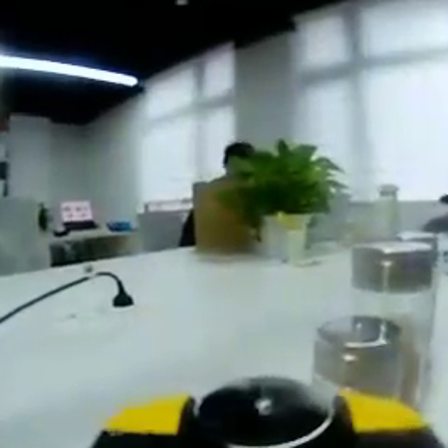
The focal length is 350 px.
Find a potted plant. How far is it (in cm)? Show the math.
Position in the image: (286, 185)
Endpoints: (253, 228), (310, 145)
Size in pixels = √((310 − 253)² + (228 − 145)²) = 101 px
Actual size ≈ 32.9 cm
Depth = focal length × actual size ÷ size in pixels = 350 × 32.9 ÷ 101 = 114.0 cm
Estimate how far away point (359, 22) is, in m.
2.443
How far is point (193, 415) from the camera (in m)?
0.095
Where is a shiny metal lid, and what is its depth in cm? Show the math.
Position in the image: (398, 265)
Endpoints: (393, 242), (393, 291)
Size in pixels = 291 − 242 = 49 px
Actual size ≈ 3.0 cm
Depth = focal length × actual size ÷ size in pixels = 350 × 3.0 ÷ 49 = 21.4 cm
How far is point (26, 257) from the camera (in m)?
1.217
